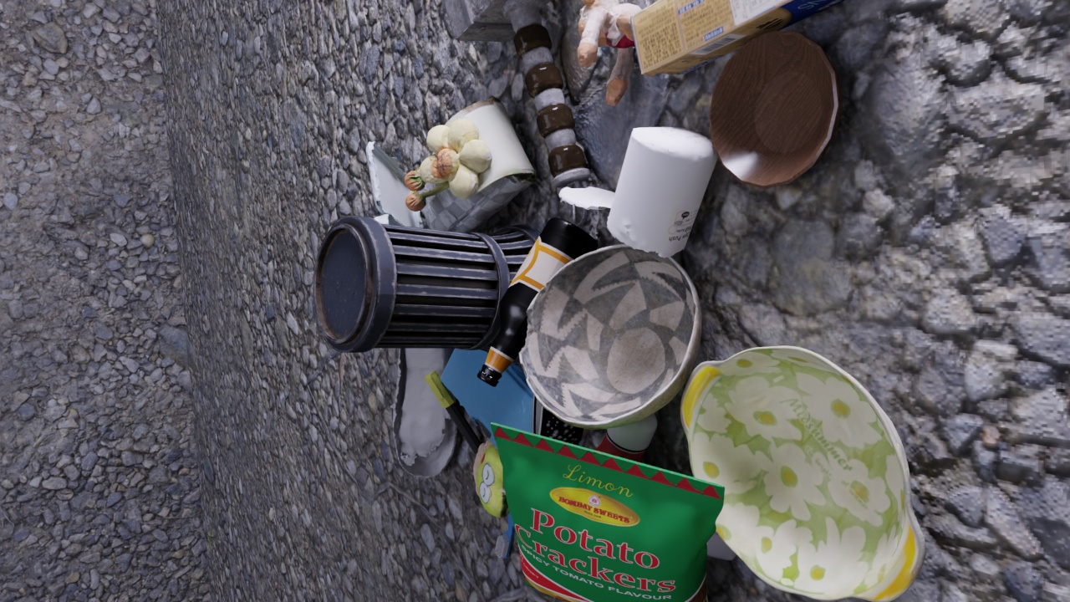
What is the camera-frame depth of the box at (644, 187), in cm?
69.7
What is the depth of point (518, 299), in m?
0.758
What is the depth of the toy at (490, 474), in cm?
96.6
